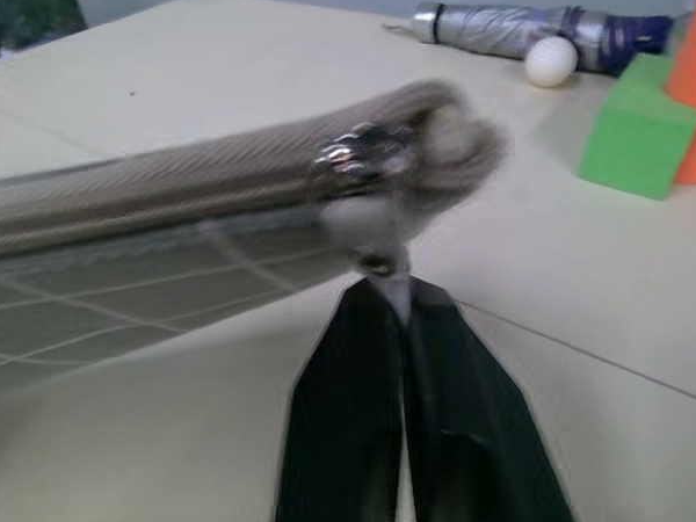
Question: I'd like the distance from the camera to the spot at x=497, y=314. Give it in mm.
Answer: 216 mm.

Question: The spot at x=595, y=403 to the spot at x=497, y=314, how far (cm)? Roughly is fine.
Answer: 5 cm.

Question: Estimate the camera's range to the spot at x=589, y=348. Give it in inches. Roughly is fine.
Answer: 8 in.

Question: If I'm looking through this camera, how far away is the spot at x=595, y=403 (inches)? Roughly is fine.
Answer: 7 in.

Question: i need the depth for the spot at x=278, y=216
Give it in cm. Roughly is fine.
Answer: 7 cm.

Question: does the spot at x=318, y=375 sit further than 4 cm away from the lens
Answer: Yes.

